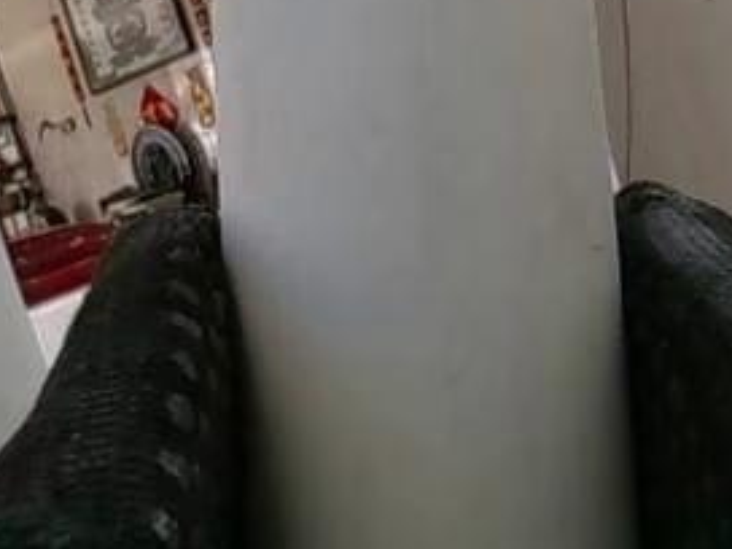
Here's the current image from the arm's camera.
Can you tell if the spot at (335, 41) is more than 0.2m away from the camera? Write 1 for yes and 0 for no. 0
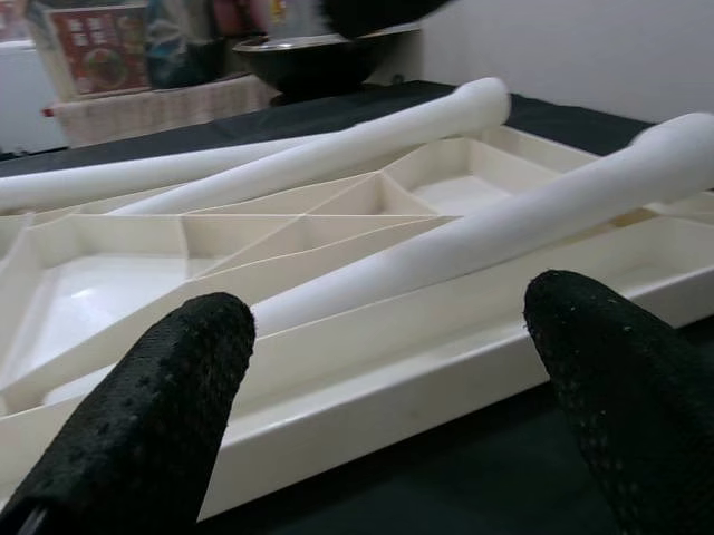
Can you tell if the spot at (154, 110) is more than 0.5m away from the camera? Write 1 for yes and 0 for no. 1
